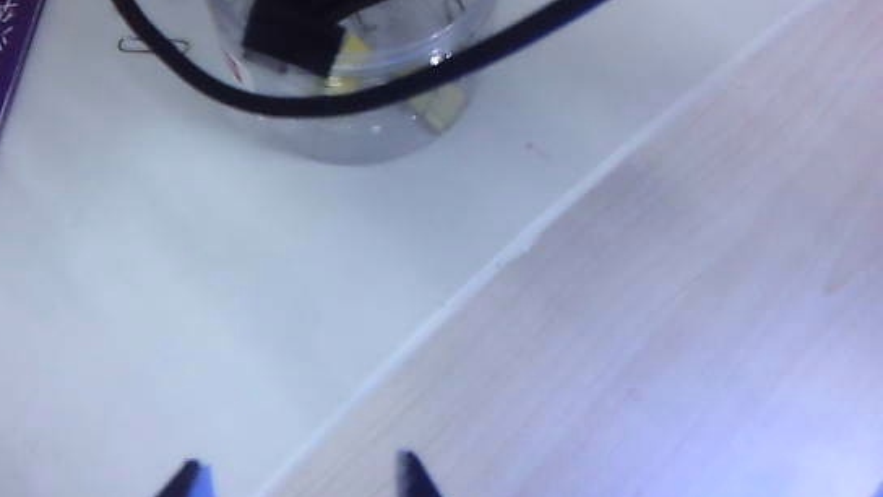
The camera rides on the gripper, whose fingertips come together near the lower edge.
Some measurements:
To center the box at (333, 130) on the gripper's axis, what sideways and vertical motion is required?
left: 0.9 cm / down: 3.7 cm
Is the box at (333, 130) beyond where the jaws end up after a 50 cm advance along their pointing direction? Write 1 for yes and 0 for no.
0
